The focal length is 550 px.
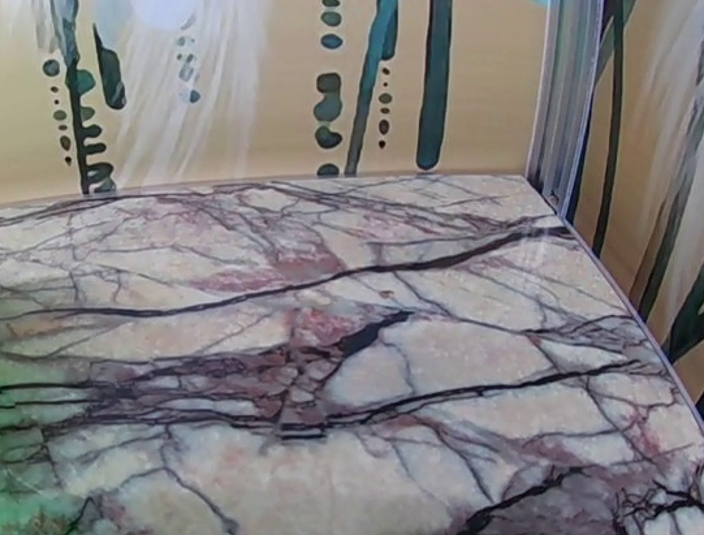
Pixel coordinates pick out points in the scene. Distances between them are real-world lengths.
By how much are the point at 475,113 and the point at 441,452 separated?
1.095 feet

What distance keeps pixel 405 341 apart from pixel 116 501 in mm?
151

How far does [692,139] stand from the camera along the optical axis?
1.029 feet

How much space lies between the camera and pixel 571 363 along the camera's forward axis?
0.864 feet

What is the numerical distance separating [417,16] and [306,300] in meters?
0.268

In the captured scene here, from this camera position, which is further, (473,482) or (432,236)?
(432,236)

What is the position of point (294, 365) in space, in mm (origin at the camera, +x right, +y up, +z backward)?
(-26, -44, -246)

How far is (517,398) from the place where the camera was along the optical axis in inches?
9.45

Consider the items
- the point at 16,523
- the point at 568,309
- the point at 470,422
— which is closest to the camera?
the point at 16,523

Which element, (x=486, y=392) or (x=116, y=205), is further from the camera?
(x=116, y=205)

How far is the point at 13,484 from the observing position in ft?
0.588

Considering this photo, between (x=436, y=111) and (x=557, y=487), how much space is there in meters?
0.337

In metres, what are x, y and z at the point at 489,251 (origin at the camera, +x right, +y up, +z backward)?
(0.086, 0.010, -0.331)

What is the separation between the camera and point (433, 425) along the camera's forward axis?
0.224 metres

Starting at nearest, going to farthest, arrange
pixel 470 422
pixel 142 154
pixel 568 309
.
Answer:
pixel 470 422 < pixel 568 309 < pixel 142 154

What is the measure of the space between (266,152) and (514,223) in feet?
0.621

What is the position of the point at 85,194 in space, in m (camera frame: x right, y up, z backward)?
(-0.186, 0.054, -0.352)

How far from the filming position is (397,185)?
0.383 m

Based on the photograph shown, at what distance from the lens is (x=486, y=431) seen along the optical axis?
0.224 m

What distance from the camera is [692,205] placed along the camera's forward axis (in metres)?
0.317

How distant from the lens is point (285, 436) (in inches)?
8.38

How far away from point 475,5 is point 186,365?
0.365m

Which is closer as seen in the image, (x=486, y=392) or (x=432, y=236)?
(x=486, y=392)
